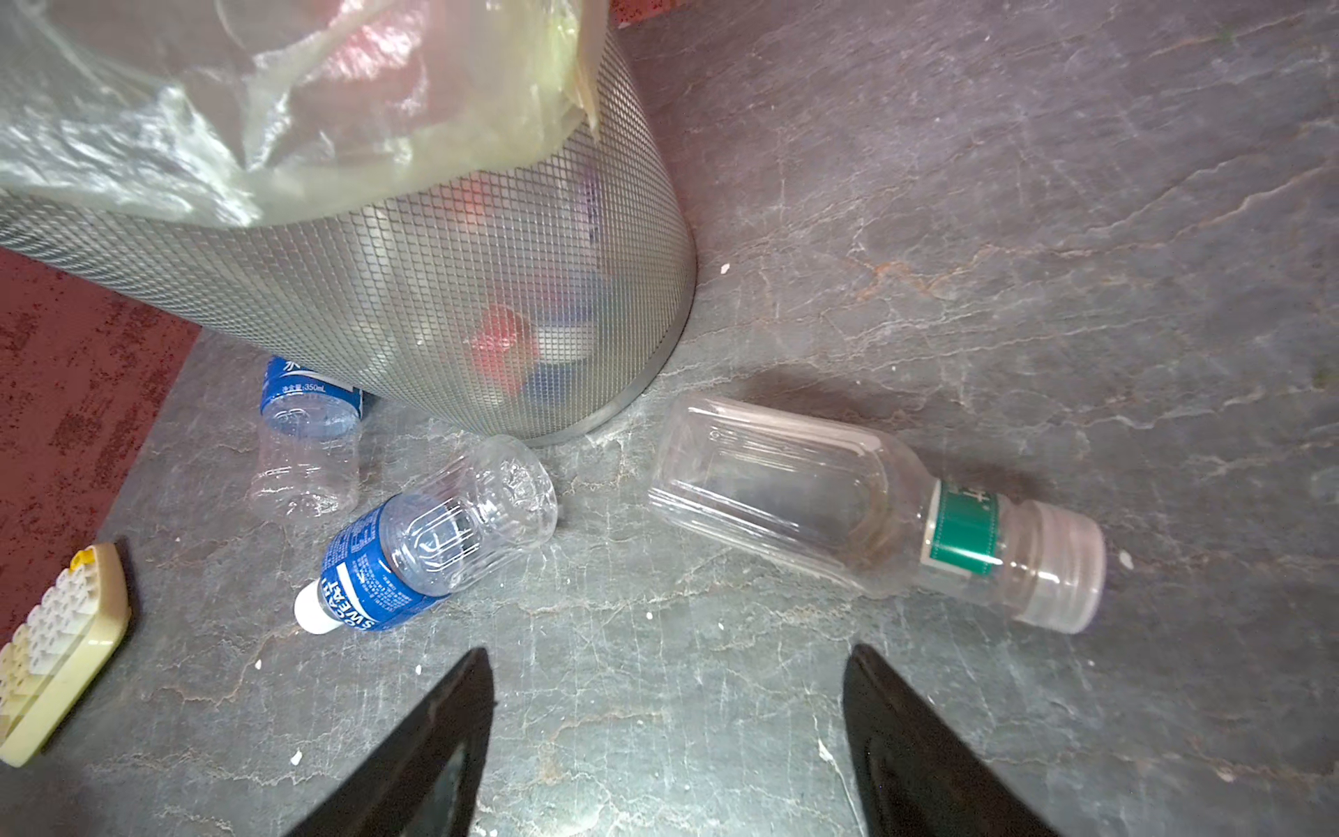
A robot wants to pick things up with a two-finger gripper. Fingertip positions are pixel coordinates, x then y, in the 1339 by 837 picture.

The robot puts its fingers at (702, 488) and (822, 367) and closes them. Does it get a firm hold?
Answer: No

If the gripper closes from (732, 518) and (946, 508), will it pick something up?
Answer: No

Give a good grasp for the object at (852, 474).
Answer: [[819, 612], [867, 423]]

